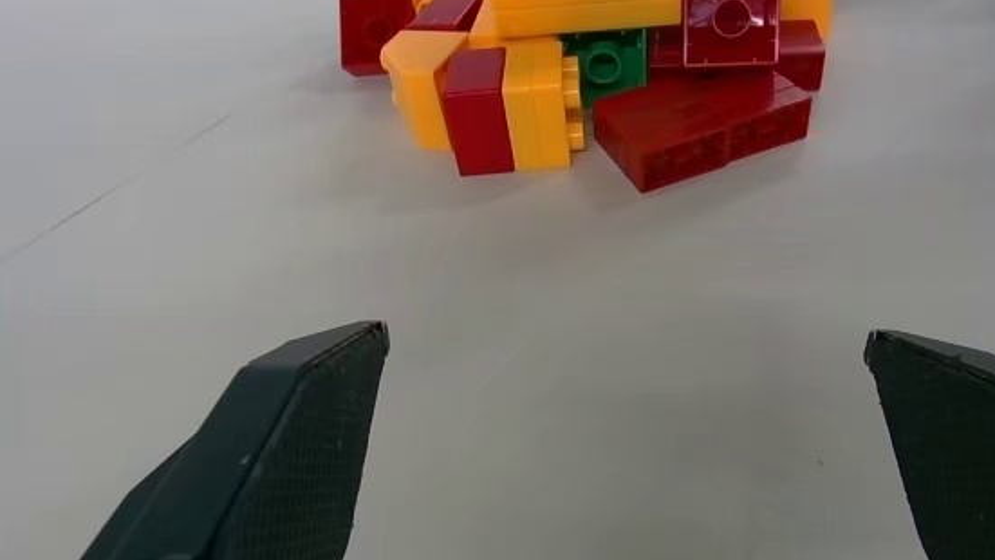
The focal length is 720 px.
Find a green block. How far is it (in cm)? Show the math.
Position in the image: (611, 58)
Edges: (582, 70), (645, 57)
Span in pixels = √((645 − 582)² + (70 − 57)²) = 64 px
Actual span ≈ 2.1 cm
Distance = focal length × actual span / span in pixels = 720 × 2.1 / 64 = 23.6 cm
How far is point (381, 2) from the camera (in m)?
0.275
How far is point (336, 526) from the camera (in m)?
0.081
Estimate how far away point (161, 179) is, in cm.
26.0
